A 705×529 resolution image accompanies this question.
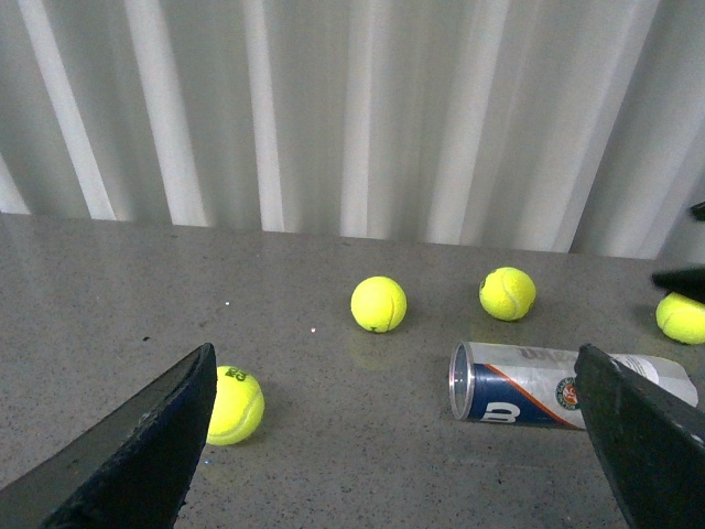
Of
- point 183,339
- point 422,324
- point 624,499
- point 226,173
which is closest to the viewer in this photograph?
point 624,499

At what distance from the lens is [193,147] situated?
672 millimetres

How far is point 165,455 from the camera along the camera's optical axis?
0.255ft

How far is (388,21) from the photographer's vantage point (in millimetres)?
566

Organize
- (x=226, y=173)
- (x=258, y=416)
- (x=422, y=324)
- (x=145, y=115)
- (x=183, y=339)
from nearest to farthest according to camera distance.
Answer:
(x=258, y=416) → (x=183, y=339) → (x=422, y=324) → (x=145, y=115) → (x=226, y=173)

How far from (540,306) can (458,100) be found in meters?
0.311

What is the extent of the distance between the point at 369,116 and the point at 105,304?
43.6cm

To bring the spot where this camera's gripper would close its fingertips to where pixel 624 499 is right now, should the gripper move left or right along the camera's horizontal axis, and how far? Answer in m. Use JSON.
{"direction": "right", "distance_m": 0.044}

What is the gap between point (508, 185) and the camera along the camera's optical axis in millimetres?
704

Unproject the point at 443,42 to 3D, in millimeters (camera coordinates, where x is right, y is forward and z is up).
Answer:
(124, 592, 309)

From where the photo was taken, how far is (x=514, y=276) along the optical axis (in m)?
0.552

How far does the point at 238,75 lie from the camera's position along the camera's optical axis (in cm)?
62.9

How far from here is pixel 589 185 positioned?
68.0 centimetres

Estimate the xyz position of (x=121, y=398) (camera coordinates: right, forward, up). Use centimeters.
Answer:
(-22.5, 42.6, -12.5)

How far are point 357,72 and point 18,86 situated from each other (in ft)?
1.668

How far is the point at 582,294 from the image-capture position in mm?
639

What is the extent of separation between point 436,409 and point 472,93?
1.415ft

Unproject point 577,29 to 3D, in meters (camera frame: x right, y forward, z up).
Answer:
(0.298, 0.574, 0.318)

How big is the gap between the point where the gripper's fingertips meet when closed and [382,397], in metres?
0.365

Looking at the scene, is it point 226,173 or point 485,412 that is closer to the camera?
point 485,412

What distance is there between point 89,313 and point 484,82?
594mm

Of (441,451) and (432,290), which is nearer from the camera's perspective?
(441,451)

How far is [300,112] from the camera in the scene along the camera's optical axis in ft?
2.121

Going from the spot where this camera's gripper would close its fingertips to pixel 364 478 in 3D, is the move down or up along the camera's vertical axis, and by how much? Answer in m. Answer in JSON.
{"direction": "down", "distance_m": 0.155}

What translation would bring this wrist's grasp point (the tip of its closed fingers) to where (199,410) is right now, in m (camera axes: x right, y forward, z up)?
(-0.040, -0.011, -0.007)

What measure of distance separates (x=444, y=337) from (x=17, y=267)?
0.596 metres

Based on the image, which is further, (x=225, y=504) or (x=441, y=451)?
(x=441, y=451)
